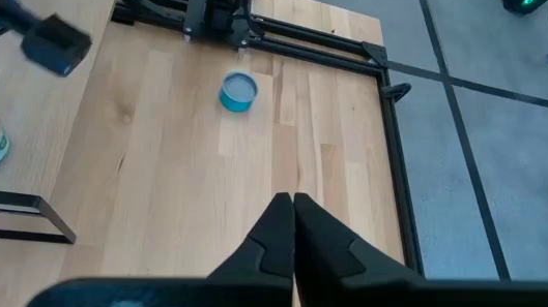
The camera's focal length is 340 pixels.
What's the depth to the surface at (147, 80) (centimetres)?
56.3 centimetres, roughly.
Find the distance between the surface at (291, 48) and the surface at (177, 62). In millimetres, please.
About 237 millimetres, straight-line.
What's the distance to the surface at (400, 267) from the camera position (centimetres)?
About 6.3 centimetres.
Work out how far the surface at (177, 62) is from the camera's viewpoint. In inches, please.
23.6 inches.
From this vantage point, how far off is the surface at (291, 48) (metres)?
Approximately 0.691 metres.
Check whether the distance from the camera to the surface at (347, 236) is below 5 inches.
Yes
